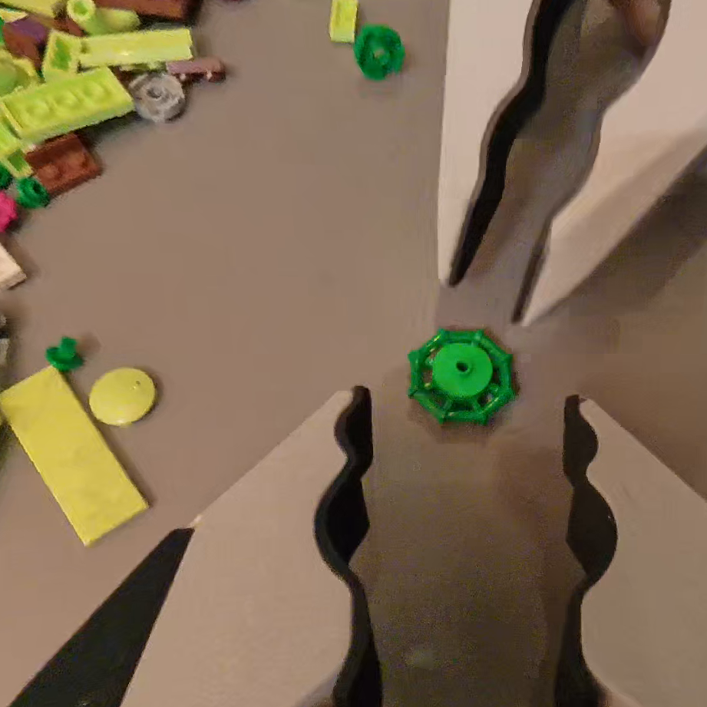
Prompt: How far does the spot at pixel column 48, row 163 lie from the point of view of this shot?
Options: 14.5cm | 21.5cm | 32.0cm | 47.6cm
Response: 21.5cm

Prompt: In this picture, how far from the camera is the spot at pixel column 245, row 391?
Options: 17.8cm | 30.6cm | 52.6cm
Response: 17.8cm

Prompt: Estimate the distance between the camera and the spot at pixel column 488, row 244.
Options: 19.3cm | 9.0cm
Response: 19.3cm

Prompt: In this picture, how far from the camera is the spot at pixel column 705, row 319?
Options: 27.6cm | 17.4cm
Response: 17.4cm

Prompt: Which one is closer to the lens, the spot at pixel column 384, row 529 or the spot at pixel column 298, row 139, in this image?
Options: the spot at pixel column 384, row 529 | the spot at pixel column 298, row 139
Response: the spot at pixel column 384, row 529

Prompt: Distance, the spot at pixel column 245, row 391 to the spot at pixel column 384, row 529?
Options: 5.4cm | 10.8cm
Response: 5.4cm

